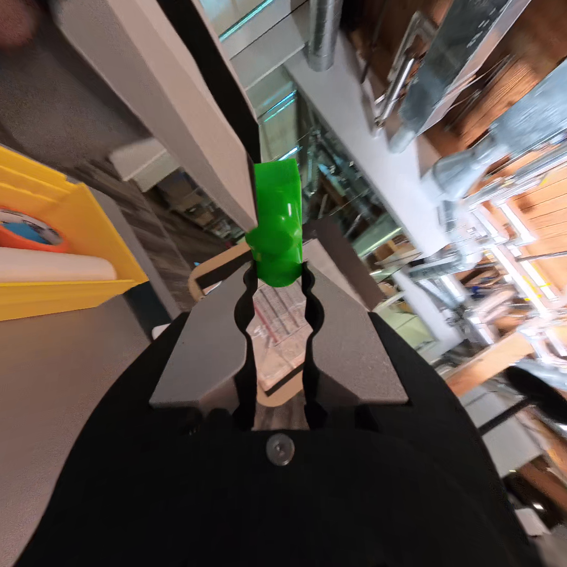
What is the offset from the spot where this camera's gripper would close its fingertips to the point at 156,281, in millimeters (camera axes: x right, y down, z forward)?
(-345, 9, 497)

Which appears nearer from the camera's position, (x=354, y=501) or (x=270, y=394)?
(x=354, y=501)

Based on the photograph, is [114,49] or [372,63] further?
[372,63]

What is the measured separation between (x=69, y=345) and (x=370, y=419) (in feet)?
1.423

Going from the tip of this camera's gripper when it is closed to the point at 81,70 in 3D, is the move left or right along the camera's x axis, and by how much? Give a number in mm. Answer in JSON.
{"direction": "left", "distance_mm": 49}

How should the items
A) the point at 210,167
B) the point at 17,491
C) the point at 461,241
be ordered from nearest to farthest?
the point at 210,167, the point at 17,491, the point at 461,241

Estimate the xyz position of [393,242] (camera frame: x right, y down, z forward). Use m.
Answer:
(2.040, -0.756, 4.399)

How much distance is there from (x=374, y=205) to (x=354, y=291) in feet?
14.147

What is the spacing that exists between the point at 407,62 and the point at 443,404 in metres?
2.707

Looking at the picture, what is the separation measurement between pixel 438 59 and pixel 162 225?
318.5 centimetres

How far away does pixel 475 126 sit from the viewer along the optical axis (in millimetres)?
2474

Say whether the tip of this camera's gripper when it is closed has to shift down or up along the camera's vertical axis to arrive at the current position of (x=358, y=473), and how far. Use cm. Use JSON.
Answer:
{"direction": "down", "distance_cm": 5.0}

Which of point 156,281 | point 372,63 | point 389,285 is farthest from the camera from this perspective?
point 389,285

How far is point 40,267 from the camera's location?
28.7 cm

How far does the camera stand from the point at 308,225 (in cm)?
61.8

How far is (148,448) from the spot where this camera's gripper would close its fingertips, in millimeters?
115

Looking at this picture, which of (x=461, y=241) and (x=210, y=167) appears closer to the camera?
(x=210, y=167)

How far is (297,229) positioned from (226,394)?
3.00 inches

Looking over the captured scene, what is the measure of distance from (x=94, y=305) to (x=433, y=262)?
11.018ft

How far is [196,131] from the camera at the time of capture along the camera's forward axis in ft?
0.210

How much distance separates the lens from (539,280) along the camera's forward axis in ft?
7.868

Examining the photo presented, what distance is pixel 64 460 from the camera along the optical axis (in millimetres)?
260

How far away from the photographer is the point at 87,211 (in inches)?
16.48

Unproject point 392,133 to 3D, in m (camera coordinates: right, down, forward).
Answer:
(1.267, -1.748, 2.763)

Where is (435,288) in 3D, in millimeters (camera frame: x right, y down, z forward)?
(2171, 65, 3393)

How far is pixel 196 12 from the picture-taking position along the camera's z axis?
0.096 m

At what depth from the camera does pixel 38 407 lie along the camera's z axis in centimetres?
26.9
